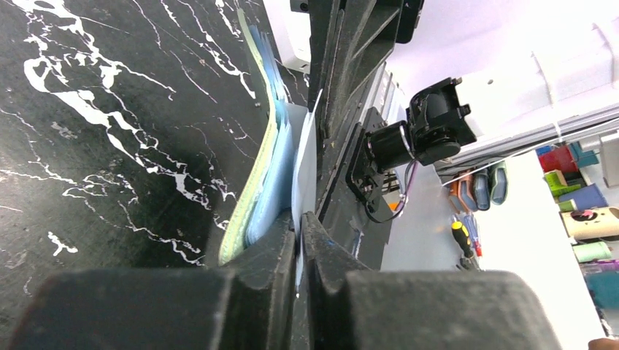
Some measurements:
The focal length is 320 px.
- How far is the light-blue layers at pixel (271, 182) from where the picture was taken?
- about 0.116 meters
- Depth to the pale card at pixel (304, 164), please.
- about 0.132 meters
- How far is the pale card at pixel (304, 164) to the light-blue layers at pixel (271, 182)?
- about 0.022 meters
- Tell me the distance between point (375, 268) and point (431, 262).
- about 0.206 meters
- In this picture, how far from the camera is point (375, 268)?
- about 0.399 meters
